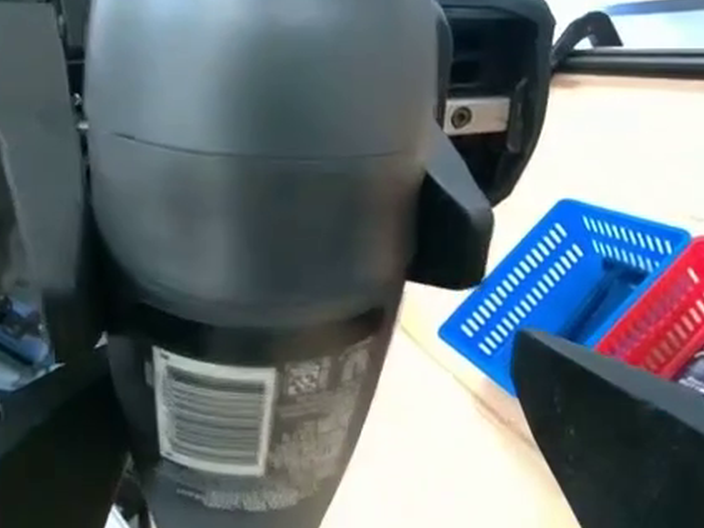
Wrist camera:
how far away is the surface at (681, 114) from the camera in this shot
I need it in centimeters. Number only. 51.5
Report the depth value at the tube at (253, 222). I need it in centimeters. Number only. 5.8
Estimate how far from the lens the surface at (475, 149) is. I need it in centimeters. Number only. 16.9
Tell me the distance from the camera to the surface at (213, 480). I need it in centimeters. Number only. 7.5
